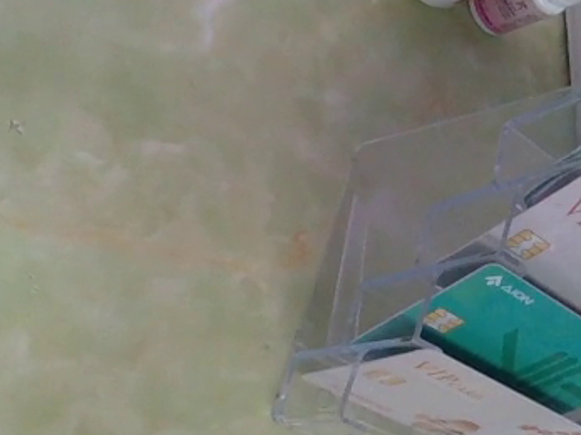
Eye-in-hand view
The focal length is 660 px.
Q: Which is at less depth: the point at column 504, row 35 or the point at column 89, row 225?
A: The point at column 89, row 225.
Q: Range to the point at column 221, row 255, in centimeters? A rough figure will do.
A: About 21 cm.
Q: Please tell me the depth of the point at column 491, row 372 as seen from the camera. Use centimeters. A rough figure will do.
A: About 22 cm.
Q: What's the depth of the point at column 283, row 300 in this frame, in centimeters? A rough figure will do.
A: About 22 cm.
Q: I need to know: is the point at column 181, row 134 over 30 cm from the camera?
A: No.
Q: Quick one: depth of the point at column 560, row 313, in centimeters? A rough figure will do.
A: About 19 cm.
